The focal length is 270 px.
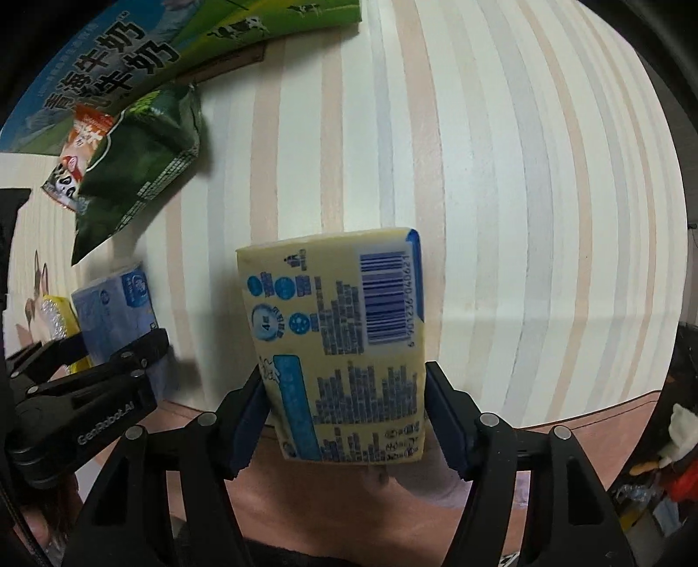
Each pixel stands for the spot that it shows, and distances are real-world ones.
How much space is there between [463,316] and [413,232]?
0.158 ft

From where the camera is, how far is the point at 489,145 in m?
0.088

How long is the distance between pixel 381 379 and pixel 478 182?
0.084 metres

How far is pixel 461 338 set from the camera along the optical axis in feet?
0.347

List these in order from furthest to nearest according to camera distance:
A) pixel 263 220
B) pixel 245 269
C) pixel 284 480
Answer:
pixel 284 480 → pixel 263 220 → pixel 245 269

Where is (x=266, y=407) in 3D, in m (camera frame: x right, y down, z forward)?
(-0.031, 0.043, 0.093)

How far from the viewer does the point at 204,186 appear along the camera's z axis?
107 millimetres

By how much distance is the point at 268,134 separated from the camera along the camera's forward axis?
0.099 m

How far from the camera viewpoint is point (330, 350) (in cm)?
8.5

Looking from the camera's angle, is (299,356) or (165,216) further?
(165,216)

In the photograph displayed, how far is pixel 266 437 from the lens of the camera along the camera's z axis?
0.135 meters

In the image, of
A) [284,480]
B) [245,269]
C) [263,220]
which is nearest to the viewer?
[245,269]

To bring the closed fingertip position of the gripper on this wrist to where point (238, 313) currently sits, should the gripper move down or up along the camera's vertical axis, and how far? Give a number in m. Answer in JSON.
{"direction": "up", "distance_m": 0.027}

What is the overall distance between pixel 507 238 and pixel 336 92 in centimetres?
9.4

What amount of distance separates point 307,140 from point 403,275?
6.9cm

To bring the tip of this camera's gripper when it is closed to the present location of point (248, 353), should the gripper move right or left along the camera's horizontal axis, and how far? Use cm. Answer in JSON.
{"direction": "left", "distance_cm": 5.0}

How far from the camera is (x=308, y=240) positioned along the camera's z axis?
7.8 centimetres

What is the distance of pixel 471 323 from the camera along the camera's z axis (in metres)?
0.104

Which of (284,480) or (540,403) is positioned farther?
(284,480)

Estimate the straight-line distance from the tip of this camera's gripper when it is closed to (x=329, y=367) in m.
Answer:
0.045

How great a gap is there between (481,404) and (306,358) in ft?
0.289

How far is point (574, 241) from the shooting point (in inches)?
3.53

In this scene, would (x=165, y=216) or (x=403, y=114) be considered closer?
(x=403, y=114)

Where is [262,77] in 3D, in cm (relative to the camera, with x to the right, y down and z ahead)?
(-4.2, -10.4, 9.3)

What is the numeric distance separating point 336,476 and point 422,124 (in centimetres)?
18.6

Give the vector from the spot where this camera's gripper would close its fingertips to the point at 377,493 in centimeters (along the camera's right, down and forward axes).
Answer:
(1.6, 8.7, 0.3)

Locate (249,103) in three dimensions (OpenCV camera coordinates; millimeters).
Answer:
(-47, -89, 97)
